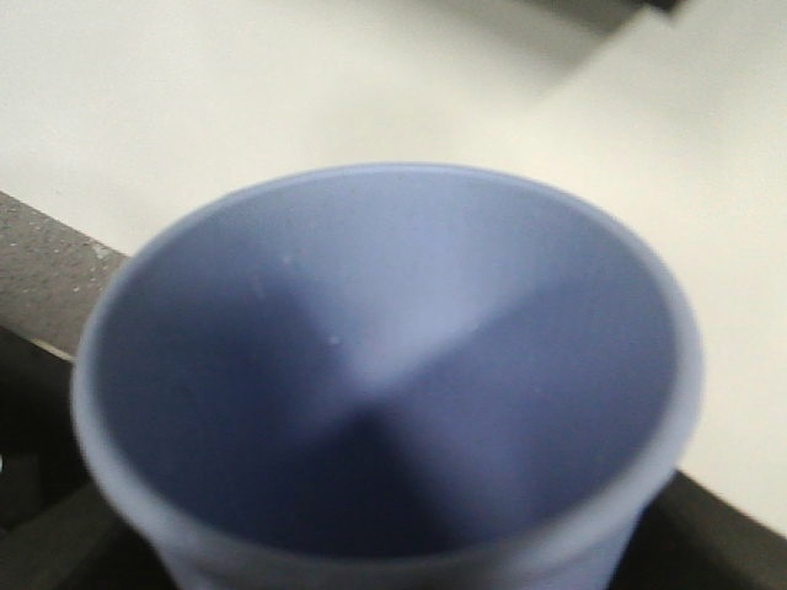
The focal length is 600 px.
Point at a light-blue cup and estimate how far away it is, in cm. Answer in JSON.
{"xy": [394, 393], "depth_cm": 14.0}
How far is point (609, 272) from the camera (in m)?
0.10
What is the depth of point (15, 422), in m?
0.34
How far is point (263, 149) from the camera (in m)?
0.38
